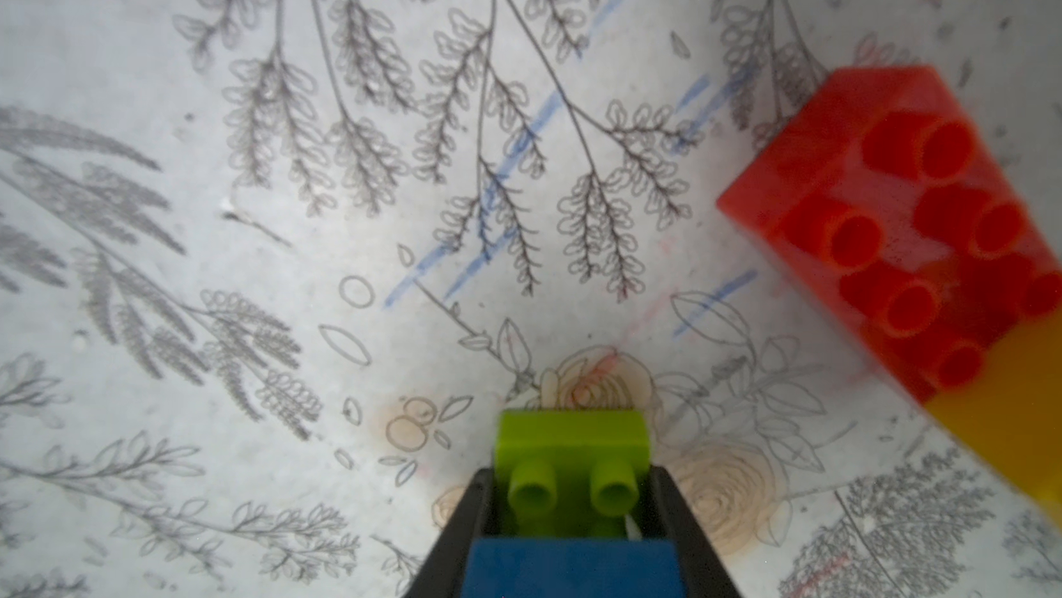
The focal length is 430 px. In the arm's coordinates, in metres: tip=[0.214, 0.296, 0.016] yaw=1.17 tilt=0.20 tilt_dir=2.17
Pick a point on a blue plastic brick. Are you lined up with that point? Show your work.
Blue plastic brick: pixel (563, 575)
Spot straight below the gripper: (573, 490)
Offset right in the image ≈ -0.005 m
Offset up in the image ≈ 0.013 m (as if seen from straight overhead; perspective puts the point's pixel below the landing spot)
Image right, in the arm's axes = (cos(yaw), sin(yaw)) = (cos(1.17), sin(1.17)) = (0.390, 0.921)
Image up, in the arm's axes = (-sin(yaw), cos(yaw)) = (-0.921, 0.390)
Move = offset right × image right + offset up × image up = -0.005 × (0.390, 0.921) + 0.013 × (-0.921, 0.390) = (-0.014, 0.000) m
Target = tip + move = (0.214, 0.296) + (-0.014, 0.000) = (0.200, 0.296) m
Length of the move = √((-0.014)² + 0.000²) = 0.014 m
Lined up (within 0.02 m)? 0.014 < 0.02, so yes
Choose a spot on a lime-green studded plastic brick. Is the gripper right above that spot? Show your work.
Lime-green studded plastic brick: pixel (573, 444)
Spot straight below the gripper: (573, 490)
Offset right in the image ≈ -0.001 m
Offset up in the image ≈ 0.016 m
Image right, in the arm's axes = (cos(yaw), sin(yaw)) = (cos(1.17), sin(1.17)) = (0.390, 0.921)
Image up, in the arm's axes = (-sin(yaw), cos(yaw)) = (-0.921, 0.390)
Move = offset right × image right + offset up × image up = -0.001 × (0.390, 0.921) + 0.016 × (-0.921, 0.390) = (-0.015, 0.005) m
Target = tip + move = (0.214, 0.296) + (-0.015, 0.005) = (0.199, 0.301) m
Length of the move = √((-0.015)² + 0.005²) = 0.016 m
Lined up (within 0.02 m)? 0.016 < 0.02, so yes
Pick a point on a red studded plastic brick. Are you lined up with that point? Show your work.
Red studded plastic brick: pixel (892, 219)
Spot straight below the gripper: (573, 490)
Offset right in the image ≈ 0.047 m
Offset up in the image ≈ 0.061 m
Image right, in the arm's axes = (cos(yaw), sin(yaw)) = (cos(1.17), sin(1.17)) = (0.390, 0.921)
Image up, in the arm's axes = (-sin(yaw), cos(yaw)) = (-0.921, 0.390)
Move = offset right × image right + offset up × image up = 0.047 × (0.390, 0.921) + 0.061 × (-0.921, 0.390) = (-0.038, 0.067) m
Target = tip + move = (0.214, 0.296) + (-0.038, 0.067) = (0.176, 0.363) m
Length of the move = √((-0.038)² + 0.067²) = 0.077 m
Lined up (within 0.02 m)? 0.077 ≥ 0.02, so no
